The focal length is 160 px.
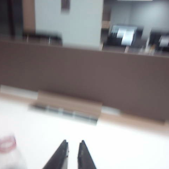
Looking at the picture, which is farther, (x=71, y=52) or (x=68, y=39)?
(x=68, y=39)

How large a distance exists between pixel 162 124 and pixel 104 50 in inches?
18.13

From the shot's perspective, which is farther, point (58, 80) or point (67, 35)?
point (67, 35)

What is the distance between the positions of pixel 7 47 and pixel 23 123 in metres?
0.449

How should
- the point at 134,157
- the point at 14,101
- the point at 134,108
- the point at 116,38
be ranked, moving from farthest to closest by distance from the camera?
the point at 116,38 → the point at 14,101 → the point at 134,108 → the point at 134,157

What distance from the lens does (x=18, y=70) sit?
0.933 m

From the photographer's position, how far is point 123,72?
738mm

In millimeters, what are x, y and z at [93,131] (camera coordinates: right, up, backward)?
(40, -204, -693)

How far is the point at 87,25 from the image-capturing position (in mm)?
2475

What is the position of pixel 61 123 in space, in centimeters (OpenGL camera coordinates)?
(-10.7, -17.9, -73.6)

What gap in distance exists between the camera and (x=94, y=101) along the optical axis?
839mm

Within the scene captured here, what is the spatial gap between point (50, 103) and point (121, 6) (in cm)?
289.7

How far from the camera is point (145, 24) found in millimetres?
3086

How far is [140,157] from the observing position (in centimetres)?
56.2

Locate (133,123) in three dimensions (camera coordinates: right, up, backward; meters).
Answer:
(0.239, -0.189, -0.775)

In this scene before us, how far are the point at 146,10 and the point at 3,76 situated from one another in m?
2.957

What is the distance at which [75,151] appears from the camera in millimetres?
573

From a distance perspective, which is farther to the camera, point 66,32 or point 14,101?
point 66,32

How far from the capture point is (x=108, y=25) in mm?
3280

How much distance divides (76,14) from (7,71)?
1.781 meters

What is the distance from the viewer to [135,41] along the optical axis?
2953mm

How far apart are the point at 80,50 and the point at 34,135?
42.6 centimetres

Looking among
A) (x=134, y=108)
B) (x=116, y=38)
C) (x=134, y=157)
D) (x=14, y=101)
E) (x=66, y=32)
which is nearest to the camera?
(x=134, y=157)
